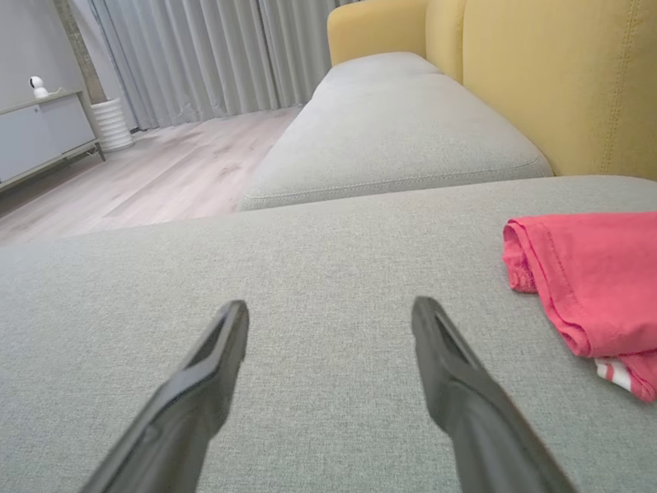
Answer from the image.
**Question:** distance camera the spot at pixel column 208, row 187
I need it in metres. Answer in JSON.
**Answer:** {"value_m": 2.016}

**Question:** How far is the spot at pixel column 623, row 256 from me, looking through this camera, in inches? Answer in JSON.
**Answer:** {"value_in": 11.1}

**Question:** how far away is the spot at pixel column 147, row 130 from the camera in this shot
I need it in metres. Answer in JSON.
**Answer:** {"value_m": 4.067}

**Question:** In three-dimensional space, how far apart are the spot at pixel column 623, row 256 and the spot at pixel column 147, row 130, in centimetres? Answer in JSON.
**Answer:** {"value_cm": 442.8}

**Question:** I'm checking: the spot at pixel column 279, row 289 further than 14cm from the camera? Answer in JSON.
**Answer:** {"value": true}

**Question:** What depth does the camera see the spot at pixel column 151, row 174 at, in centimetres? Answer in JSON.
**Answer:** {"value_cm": 244.6}

